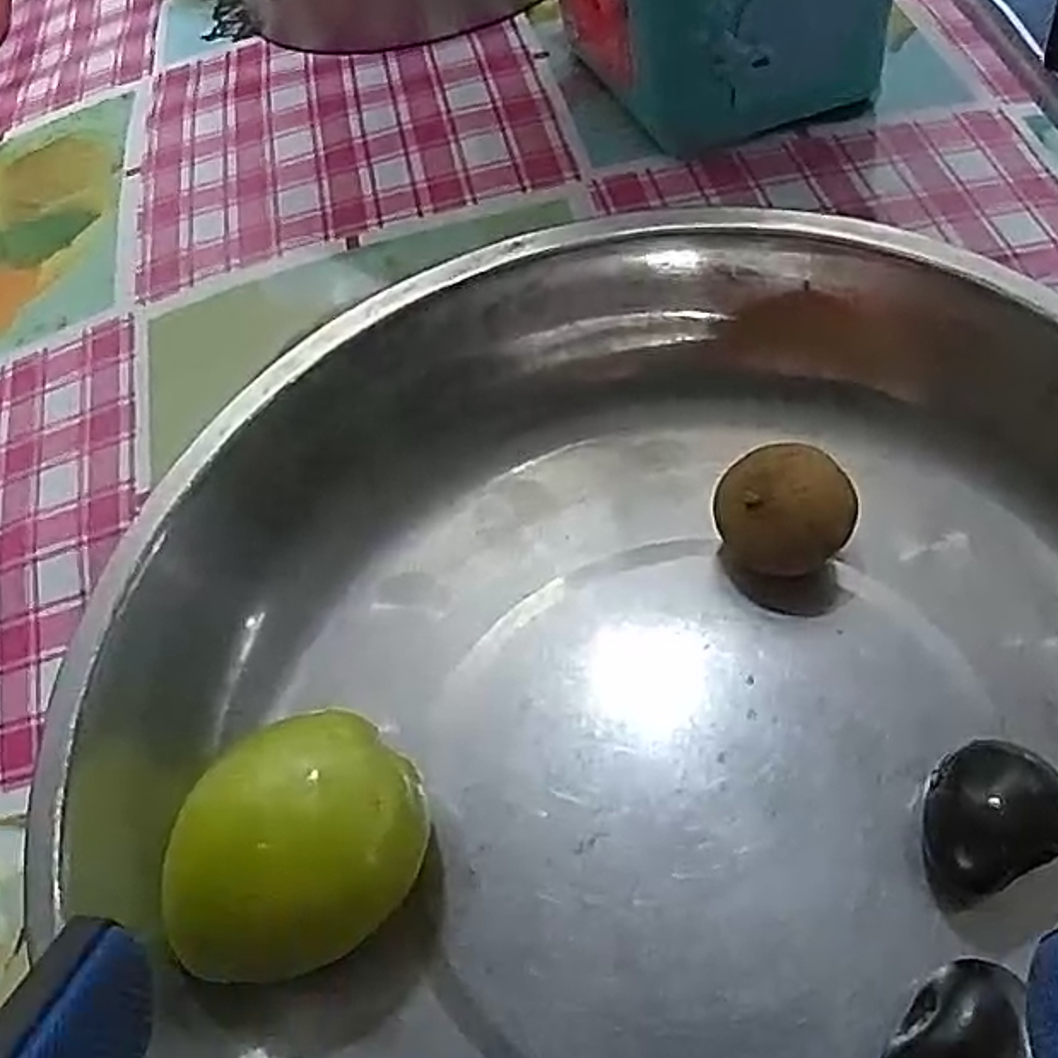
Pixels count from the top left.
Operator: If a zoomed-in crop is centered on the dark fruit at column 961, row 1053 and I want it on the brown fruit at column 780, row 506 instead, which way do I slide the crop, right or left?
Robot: Left
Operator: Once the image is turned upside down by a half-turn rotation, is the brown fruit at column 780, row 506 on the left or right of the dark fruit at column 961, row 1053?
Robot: Right
